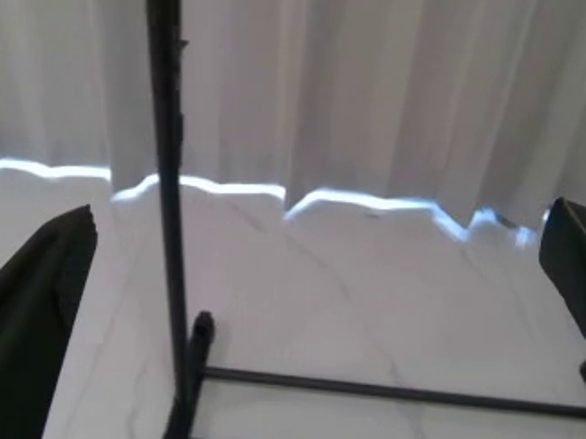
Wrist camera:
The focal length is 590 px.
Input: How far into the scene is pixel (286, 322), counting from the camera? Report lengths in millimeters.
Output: 1095 mm
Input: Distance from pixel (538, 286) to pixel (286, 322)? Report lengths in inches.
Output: 21.4 in
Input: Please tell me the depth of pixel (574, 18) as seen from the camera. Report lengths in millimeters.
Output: 1152 mm
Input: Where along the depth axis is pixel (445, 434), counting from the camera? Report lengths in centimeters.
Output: 93.6 cm
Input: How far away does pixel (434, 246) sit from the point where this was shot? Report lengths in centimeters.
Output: 132.7 cm
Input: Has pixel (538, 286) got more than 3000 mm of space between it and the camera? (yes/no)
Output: no
